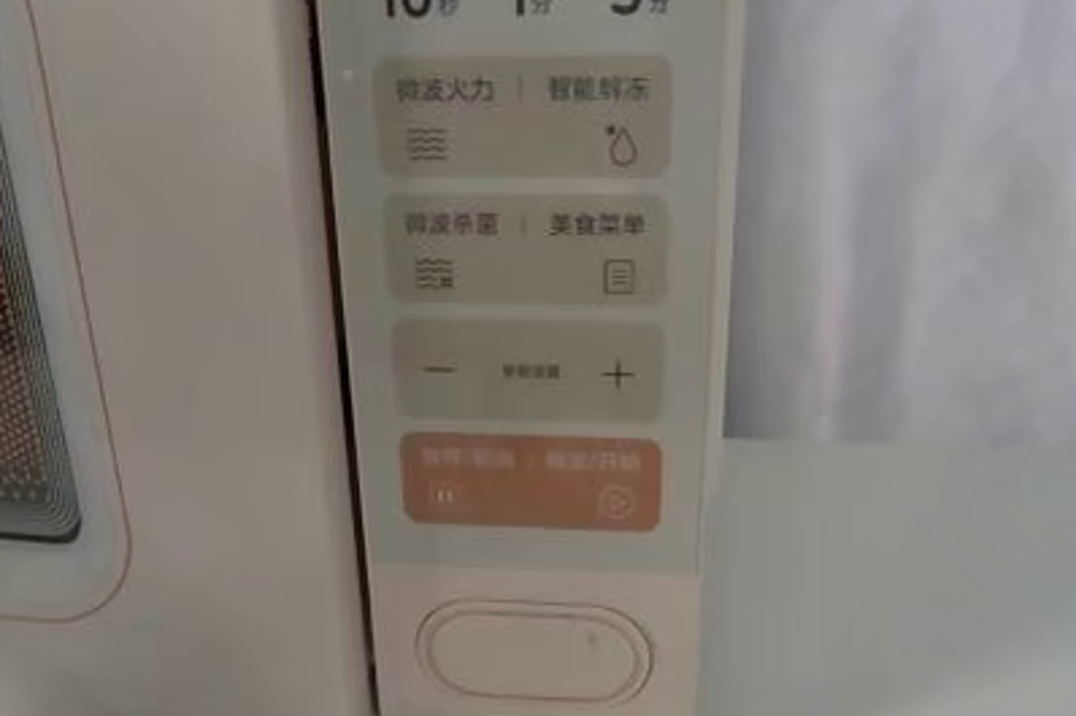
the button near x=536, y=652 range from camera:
0.260 m
